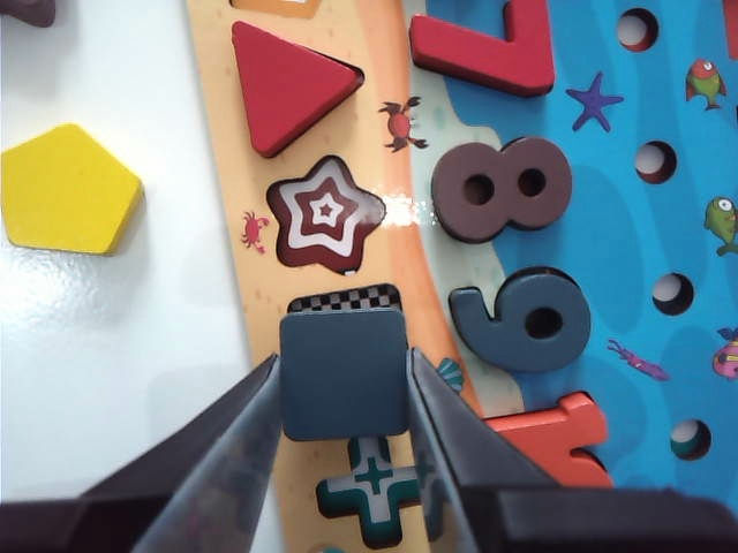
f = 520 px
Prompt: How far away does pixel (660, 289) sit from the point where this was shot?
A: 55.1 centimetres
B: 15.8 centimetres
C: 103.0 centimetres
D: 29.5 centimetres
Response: B

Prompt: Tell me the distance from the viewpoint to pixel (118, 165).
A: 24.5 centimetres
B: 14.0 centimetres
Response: B

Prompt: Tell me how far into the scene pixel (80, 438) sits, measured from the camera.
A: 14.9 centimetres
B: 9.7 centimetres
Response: A

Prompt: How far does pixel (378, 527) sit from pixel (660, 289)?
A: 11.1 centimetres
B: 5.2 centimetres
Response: A

